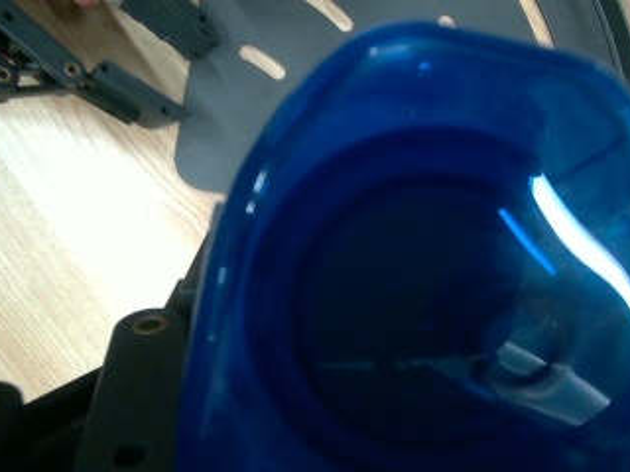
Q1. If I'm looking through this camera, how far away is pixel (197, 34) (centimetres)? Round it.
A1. 19cm.

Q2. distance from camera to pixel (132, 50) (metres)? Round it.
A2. 0.20m.

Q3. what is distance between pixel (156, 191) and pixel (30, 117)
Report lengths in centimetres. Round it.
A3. 7cm.

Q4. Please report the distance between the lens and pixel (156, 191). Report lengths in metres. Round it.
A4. 0.20m.

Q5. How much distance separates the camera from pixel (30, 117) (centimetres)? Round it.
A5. 20cm.

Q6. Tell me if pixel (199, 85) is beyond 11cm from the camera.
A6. Yes.

